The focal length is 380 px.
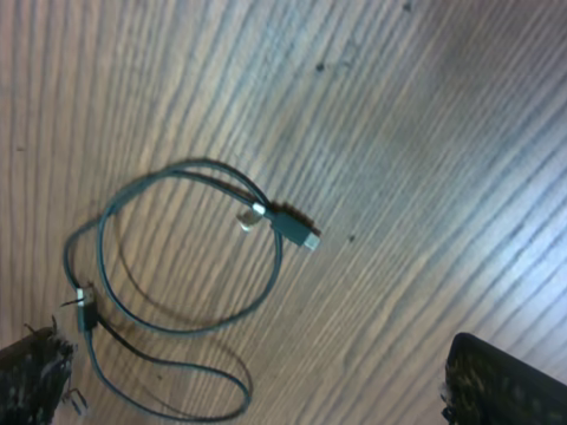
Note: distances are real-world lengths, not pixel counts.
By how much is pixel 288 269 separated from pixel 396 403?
11.8 cm

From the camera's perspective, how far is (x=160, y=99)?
0.20m

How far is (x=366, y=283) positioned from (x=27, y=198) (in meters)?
0.23

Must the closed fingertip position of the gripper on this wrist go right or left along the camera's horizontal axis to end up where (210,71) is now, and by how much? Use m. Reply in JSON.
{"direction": "left", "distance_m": 0.031}

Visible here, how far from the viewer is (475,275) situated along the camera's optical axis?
205mm

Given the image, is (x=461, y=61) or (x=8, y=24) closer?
(x=461, y=61)

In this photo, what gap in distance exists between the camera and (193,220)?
0.23 meters

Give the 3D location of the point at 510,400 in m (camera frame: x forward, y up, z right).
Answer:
(0.075, -0.036, 0.043)

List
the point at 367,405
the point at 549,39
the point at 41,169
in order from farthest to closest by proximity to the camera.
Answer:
the point at 367,405 → the point at 41,169 → the point at 549,39

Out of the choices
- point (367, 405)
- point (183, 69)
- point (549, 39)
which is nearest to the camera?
point (549, 39)

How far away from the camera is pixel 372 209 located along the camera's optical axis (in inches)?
7.95

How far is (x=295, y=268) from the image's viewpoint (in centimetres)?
22.6

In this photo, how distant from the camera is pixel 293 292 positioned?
0.23m

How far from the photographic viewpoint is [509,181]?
18.3cm

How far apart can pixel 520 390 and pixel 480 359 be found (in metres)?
0.01

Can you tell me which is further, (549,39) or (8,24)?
(8,24)

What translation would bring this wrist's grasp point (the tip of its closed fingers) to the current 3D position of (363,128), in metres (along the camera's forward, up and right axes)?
(0.091, 0.075, 0.043)

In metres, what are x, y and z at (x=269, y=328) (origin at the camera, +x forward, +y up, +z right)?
(0.250, -0.076, -0.009)

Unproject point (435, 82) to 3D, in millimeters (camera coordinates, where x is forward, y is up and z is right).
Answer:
(172, 58, 67)

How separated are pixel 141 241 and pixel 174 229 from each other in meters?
0.03

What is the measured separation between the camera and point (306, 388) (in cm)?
26.5

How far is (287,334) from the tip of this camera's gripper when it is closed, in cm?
16.0

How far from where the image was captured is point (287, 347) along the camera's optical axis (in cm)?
25.3

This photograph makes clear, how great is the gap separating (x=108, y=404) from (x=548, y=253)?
0.34 m

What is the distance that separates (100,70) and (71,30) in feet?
0.08

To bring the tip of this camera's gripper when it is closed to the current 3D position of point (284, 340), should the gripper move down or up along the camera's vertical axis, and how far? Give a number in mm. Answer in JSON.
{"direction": "down", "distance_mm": 49}
